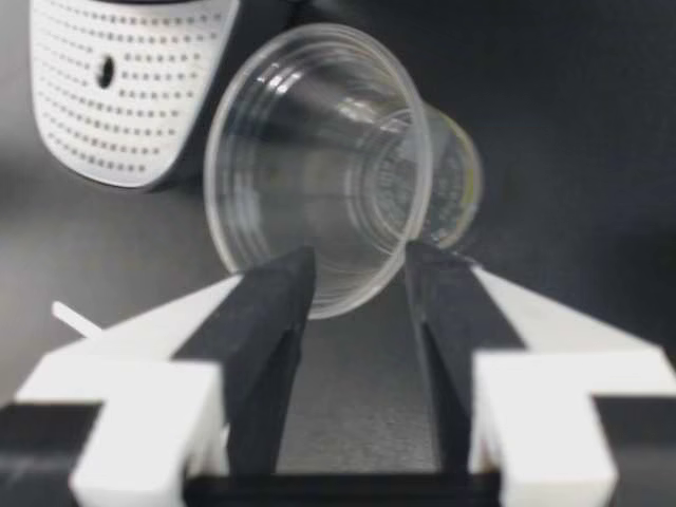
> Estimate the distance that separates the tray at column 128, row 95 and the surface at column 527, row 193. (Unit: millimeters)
211 mm
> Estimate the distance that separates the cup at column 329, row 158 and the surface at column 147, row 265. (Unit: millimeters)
161 mm
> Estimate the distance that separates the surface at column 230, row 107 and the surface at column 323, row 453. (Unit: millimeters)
157 mm
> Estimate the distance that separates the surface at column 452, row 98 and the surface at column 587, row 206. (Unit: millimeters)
68 mm
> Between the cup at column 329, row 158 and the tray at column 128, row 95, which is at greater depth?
the tray
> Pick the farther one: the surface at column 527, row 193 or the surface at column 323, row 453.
the surface at column 323, row 453
